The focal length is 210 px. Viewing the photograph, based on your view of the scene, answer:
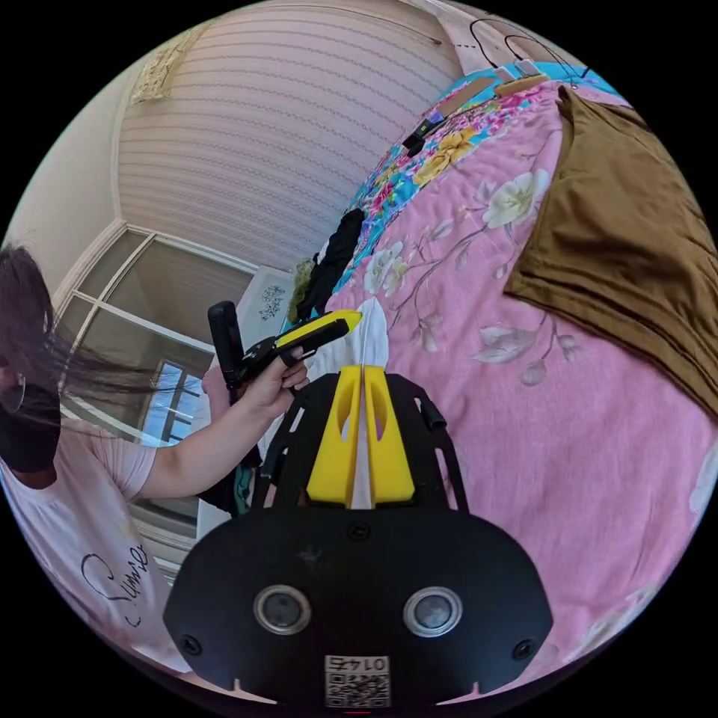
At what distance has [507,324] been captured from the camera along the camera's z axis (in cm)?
13.3

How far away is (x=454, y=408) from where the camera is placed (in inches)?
6.09

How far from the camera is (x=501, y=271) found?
142 millimetres

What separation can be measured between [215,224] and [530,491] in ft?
6.884

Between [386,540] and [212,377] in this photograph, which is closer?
[386,540]

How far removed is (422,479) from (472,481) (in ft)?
0.294

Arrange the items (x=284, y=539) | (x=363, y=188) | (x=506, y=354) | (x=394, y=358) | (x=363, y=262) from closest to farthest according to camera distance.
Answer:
1. (x=284, y=539)
2. (x=506, y=354)
3. (x=394, y=358)
4. (x=363, y=262)
5. (x=363, y=188)

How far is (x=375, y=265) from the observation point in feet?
1.179

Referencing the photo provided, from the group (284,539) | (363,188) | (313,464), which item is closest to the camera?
(284,539)

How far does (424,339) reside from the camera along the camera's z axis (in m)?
0.209

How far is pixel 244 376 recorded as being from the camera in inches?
9.34

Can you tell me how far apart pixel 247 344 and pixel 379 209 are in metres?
1.227

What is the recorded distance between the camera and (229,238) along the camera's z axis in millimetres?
1366

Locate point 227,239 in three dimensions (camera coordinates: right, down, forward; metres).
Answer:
(-1.115, -1.068, 1.377)

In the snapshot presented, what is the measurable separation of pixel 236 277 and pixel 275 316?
0.690 meters

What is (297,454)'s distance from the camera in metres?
0.069

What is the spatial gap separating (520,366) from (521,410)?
30 mm

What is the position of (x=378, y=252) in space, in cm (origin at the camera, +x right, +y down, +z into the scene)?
(3.6, -22.2, 37.4)

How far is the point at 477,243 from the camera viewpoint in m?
0.168

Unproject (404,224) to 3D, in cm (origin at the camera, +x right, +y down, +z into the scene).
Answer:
(8.1, -25.6, 32.5)

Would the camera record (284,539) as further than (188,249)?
No

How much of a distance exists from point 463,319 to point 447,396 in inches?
2.74

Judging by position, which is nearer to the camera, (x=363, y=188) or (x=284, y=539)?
(x=284, y=539)
